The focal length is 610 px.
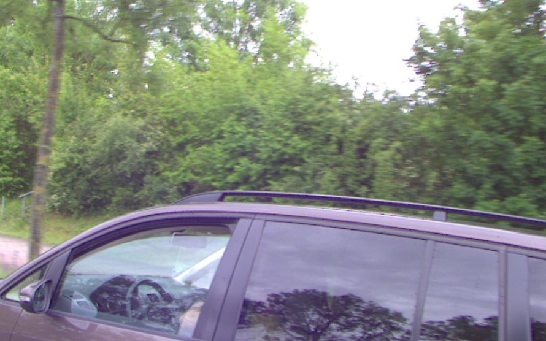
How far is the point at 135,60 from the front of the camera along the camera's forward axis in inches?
357

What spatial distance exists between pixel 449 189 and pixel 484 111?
1.67 m

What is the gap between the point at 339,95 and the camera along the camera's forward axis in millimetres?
14793

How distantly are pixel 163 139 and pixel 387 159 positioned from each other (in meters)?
8.19

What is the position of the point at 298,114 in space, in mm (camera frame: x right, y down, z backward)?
(614, -1328, -15430)

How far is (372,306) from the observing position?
2.40 metres

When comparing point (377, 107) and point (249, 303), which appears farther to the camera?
point (377, 107)

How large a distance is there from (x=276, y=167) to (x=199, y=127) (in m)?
3.15

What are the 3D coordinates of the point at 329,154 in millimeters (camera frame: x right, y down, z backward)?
(1234, -330, -13857)

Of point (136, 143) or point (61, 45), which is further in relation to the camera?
point (136, 143)

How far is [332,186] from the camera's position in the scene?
13.3 m

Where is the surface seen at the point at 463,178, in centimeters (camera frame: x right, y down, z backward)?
(376, 16, -1250)

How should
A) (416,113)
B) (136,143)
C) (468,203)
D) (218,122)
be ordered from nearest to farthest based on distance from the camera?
(468,203) → (416,113) → (218,122) → (136,143)

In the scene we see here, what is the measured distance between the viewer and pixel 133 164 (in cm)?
1708

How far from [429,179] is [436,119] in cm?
119

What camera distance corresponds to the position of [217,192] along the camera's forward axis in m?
15.4

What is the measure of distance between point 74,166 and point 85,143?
831 mm

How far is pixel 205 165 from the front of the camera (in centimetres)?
1604

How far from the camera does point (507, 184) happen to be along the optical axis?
12008 millimetres

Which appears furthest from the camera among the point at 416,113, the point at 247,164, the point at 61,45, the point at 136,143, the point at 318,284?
the point at 136,143

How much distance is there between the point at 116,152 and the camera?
18.0m

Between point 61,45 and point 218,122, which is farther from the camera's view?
point 218,122

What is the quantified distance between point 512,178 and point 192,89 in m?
9.84
